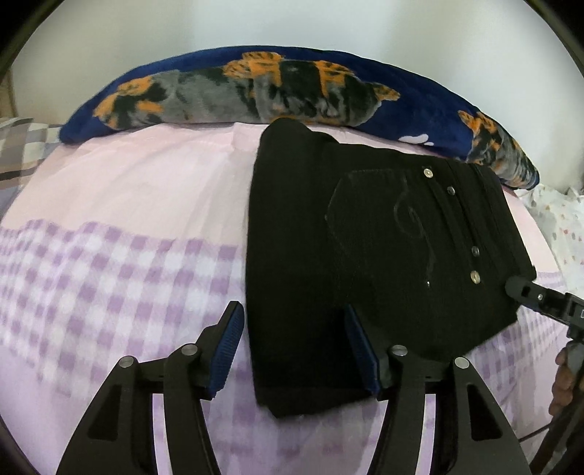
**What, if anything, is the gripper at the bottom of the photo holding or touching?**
Its black fingers are over the dark, folded cloth and seem to be touching or almost touching it, but they don't clearly have hold of anything.

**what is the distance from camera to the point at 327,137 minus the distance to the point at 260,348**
8.8 cm more distance.

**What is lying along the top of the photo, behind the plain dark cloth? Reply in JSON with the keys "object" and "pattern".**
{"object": "navy blue fabric", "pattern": "orange and green floral"}

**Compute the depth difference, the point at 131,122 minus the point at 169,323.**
Approximately 9.6 cm.

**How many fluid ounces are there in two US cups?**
Two US cups hold 16 US fluid ounces.

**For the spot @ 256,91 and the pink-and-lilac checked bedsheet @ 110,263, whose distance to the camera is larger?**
The spot @ 256,91 is further away.

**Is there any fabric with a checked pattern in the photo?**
Yes, there is.

